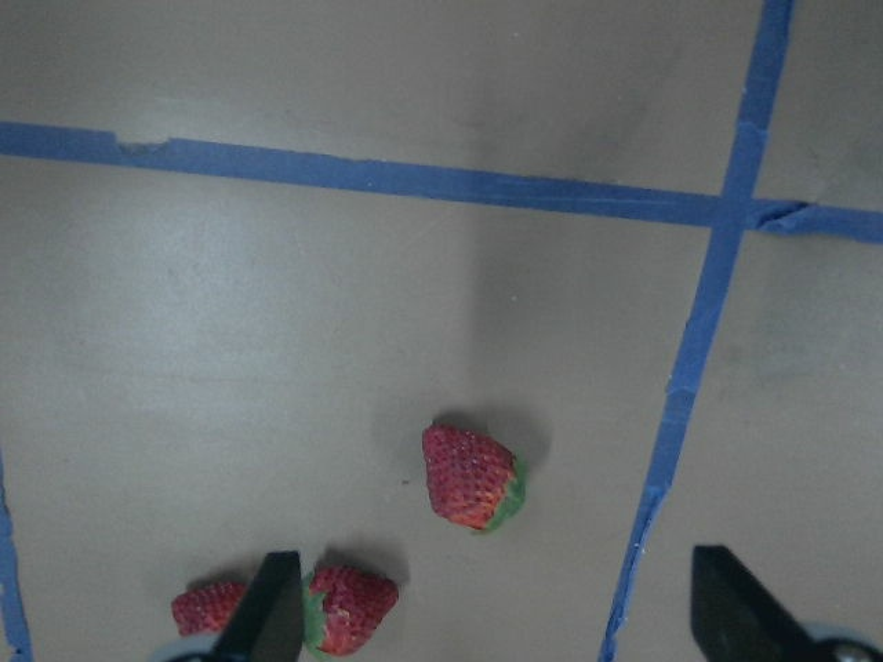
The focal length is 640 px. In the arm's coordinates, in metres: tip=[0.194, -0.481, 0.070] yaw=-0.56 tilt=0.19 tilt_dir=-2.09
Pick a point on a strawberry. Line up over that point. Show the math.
Strawberry: pixel (473, 475)
Going straight down, the gripper lands at: (481, 472)
Offset right in the image ≈ -0.003 m
Offset up in the image ≈ -0.002 m
Image right, in the arm's axes = (cos(yaw), sin(yaw)) = (cos(-0.56), sin(-0.56)) = (0.847, -0.531)
Image up, in the arm's axes = (-sin(yaw), cos(yaw)) = (0.531, 0.847)
Move = offset right × image right + offset up × image up = -0.003 × (0.847, -0.531) + (-0.002) × (0.531, 0.847) = (-0.004, 0.000) m
Target = tip + move = (0.194, -0.481) + (-0.004, 0.000) = (0.190, -0.481) m
Distance to move = √((-0.004)² + 0.000²) = 0.004 m
Lined up to begin with (within 0.02 m)? 0.004 < 0.02, so yes
